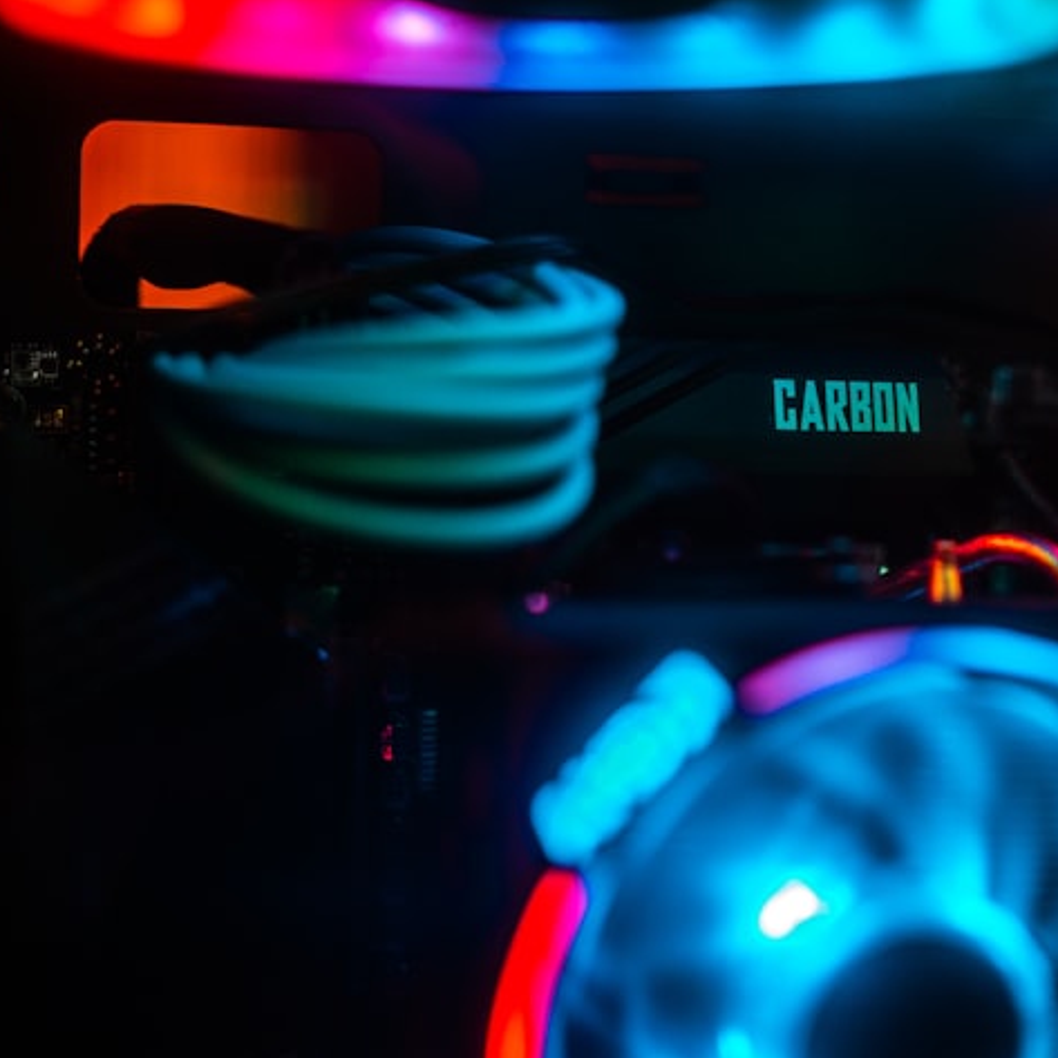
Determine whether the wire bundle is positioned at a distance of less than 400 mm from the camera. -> yes
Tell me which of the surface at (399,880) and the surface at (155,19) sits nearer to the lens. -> surface at (399,880)
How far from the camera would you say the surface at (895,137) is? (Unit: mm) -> 357
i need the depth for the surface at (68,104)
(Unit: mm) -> 313
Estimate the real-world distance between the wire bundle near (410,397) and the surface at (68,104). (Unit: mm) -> 95
